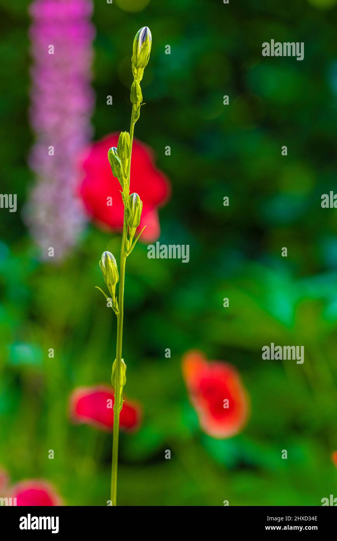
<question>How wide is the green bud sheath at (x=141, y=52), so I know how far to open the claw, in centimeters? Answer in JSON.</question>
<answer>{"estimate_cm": 0.8}</answer>
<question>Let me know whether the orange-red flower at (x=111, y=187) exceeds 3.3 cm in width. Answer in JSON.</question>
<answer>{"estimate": true}</answer>
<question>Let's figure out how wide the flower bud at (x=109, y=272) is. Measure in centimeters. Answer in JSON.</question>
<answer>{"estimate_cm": 0.7}</answer>
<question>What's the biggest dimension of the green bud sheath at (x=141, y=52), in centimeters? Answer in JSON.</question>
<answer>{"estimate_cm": 2.5}</answer>
